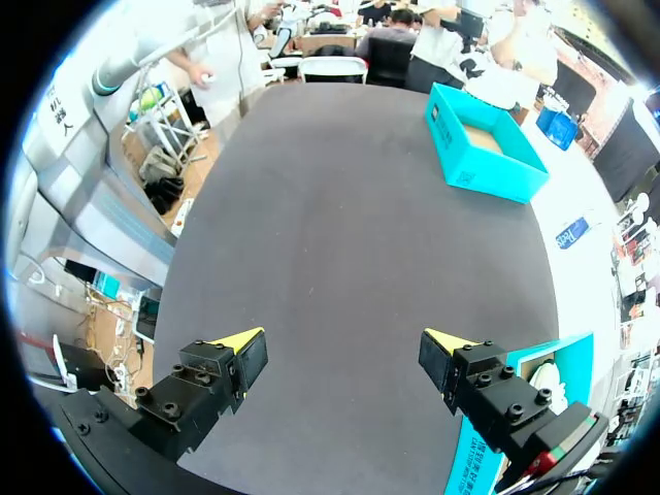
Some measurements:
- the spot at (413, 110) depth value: 64.1 cm
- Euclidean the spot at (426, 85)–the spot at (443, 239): 113.7 cm
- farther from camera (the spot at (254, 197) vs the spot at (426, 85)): the spot at (426, 85)
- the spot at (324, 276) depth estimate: 38.7 cm
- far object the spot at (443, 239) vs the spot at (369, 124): the spot at (369, 124)
